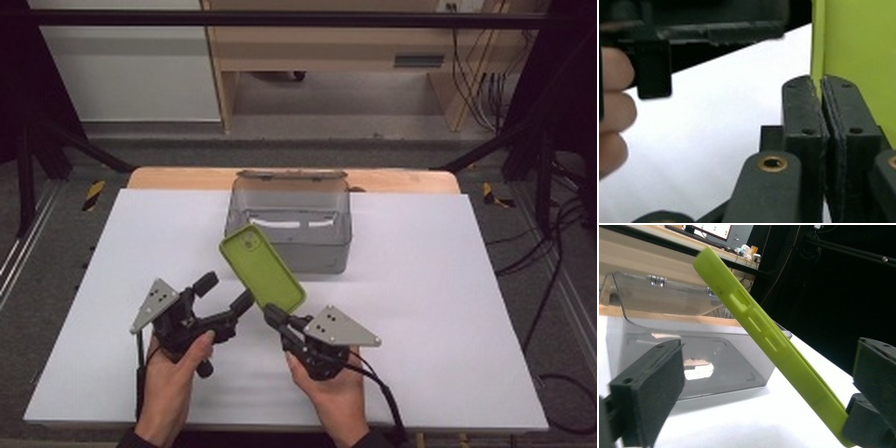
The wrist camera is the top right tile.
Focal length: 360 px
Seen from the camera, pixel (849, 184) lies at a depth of 67 mm.
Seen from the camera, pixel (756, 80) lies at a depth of 436 mm.
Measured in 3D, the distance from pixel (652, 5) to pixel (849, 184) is 76 mm.
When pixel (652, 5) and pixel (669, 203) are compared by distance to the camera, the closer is pixel (652, 5).
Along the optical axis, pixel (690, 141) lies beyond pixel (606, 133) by 163 mm.
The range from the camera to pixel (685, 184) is 289 mm.
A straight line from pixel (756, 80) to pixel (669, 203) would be 205 mm long.
